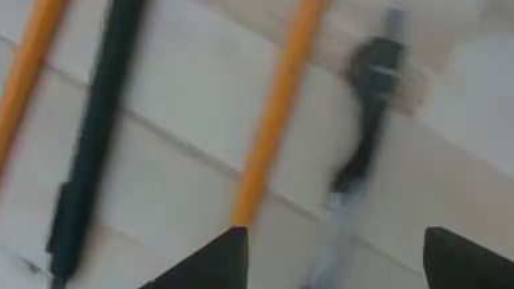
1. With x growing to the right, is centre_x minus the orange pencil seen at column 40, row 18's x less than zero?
no
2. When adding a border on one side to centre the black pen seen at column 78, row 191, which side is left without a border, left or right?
right
